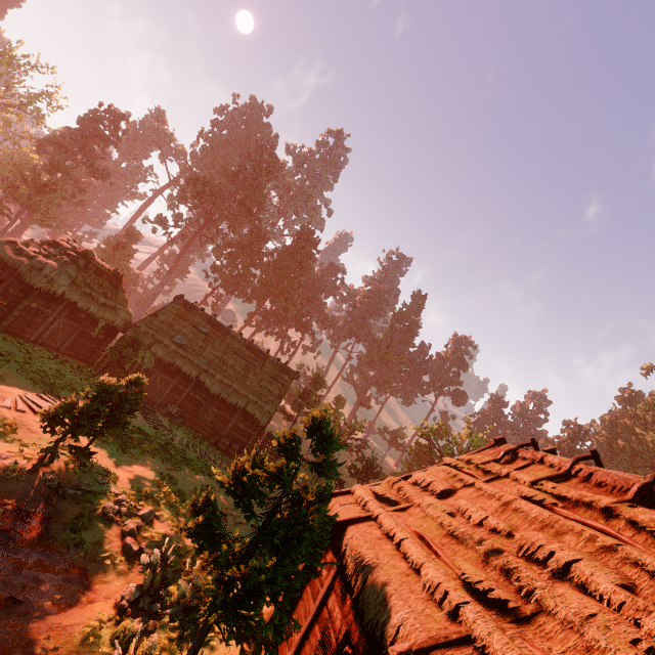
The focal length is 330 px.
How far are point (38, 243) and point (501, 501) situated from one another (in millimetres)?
29011

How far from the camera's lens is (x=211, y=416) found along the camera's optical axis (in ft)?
79.4

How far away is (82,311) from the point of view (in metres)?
21.6

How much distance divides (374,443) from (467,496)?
66854mm

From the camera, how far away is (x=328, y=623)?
23.0ft

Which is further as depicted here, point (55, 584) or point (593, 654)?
point (55, 584)

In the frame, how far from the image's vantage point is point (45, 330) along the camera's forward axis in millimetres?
20281

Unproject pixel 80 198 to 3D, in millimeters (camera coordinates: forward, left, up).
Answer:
(58500, 44149, 23126)

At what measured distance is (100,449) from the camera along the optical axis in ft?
45.7

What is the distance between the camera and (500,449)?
10.5m

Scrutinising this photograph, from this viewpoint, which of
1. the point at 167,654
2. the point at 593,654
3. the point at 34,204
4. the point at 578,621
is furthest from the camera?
the point at 34,204

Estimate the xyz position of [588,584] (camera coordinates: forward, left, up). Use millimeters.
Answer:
(4539, -3624, -3567)

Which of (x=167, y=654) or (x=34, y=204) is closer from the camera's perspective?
(x=167, y=654)

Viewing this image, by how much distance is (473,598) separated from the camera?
15.7 feet

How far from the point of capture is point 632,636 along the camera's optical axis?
3.70 metres

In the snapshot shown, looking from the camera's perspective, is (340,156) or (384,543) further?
(340,156)

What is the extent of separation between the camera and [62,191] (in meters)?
42.9

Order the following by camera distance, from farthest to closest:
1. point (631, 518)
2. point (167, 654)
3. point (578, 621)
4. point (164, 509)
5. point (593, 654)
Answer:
point (164, 509) → point (167, 654) → point (631, 518) → point (578, 621) → point (593, 654)

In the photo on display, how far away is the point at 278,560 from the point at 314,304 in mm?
56004

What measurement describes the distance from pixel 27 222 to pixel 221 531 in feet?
194

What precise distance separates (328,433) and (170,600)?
20.4ft

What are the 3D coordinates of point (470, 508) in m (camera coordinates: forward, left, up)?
(7.30, -3.18, -4.02)

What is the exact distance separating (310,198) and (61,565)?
210 ft
